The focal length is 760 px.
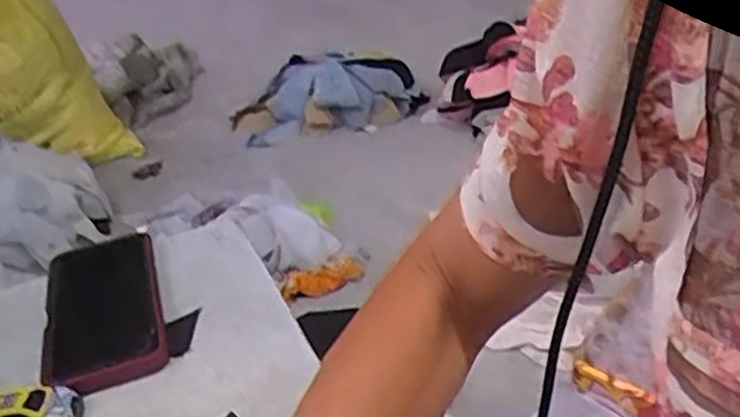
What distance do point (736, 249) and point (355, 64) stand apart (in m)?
1.600

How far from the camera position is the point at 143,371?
481 millimetres

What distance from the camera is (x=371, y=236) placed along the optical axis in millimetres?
1362

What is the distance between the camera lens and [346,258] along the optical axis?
1315 millimetres

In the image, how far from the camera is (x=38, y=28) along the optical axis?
1795 millimetres

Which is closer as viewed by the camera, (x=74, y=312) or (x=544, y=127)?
(x=544, y=127)

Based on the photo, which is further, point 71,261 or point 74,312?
point 71,261

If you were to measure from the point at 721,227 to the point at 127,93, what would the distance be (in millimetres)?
1950

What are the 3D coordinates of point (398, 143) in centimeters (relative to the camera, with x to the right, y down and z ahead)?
(6.3, -14.3, 166.6)

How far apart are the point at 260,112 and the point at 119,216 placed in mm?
460

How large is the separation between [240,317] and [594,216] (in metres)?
0.300

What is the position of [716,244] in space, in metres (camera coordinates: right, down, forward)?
(0.109, 0.011, 0.239)

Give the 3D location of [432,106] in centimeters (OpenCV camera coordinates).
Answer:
(14.5, -23.7, 177.1)

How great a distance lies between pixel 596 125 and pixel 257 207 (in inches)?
42.74

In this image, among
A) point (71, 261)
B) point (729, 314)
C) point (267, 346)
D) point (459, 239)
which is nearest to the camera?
point (729, 314)

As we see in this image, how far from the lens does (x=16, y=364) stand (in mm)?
564

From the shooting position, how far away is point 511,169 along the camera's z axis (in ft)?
1.064

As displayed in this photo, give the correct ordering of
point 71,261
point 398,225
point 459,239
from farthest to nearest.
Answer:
point 398,225 → point 71,261 → point 459,239

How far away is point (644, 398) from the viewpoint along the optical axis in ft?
2.652

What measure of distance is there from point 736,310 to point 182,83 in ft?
6.895

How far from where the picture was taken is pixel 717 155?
237 millimetres

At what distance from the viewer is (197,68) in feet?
7.468
